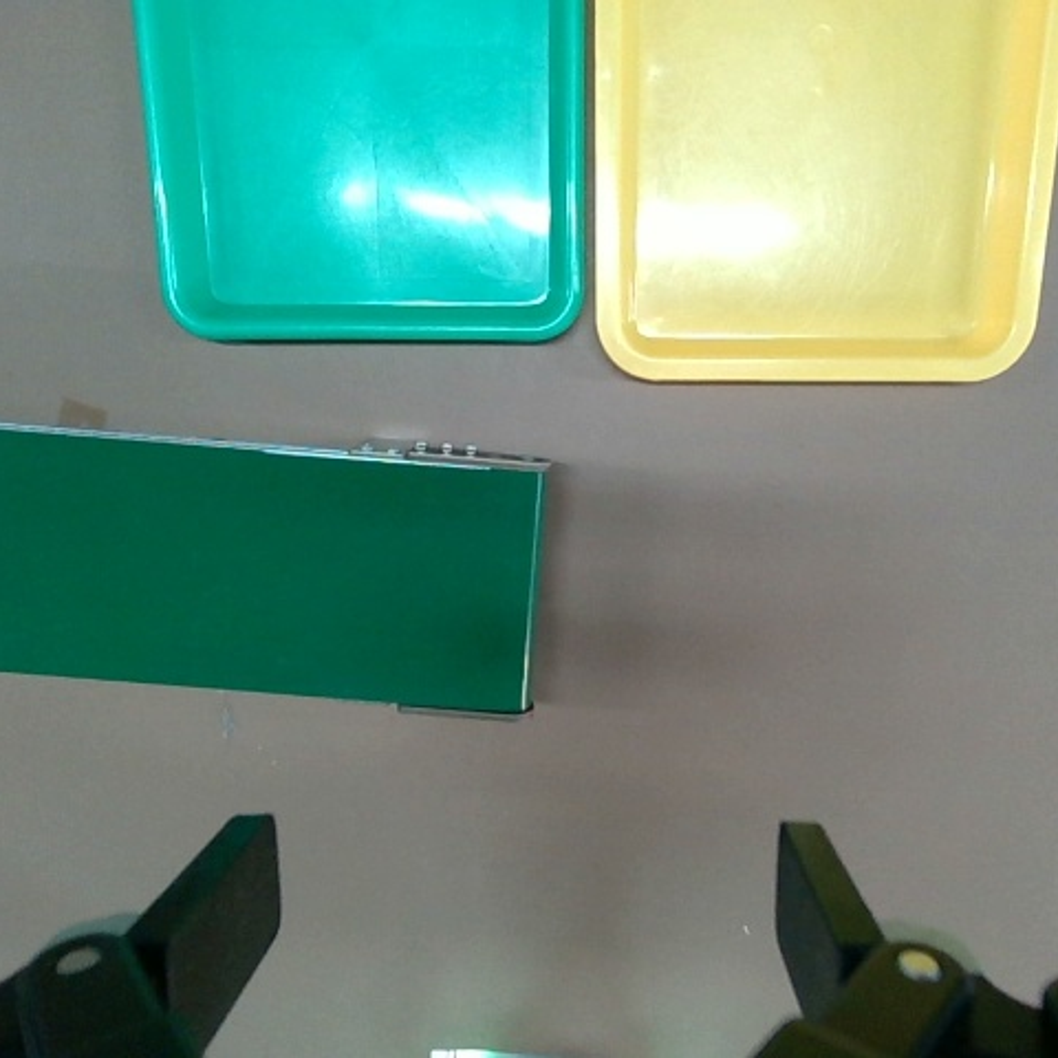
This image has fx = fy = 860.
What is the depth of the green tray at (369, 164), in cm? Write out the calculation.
True size ≈ 25.2 cm
Edges: (150, 170), (583, 170)
Size in pixels = 583 − 150 = 433 px
Depth = focal length × true size ÷ size in pixels = 860 × 25.2 ÷ 433 = 50.1 cm
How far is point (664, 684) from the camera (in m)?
0.590
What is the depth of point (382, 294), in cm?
52.8
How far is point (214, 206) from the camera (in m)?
0.517
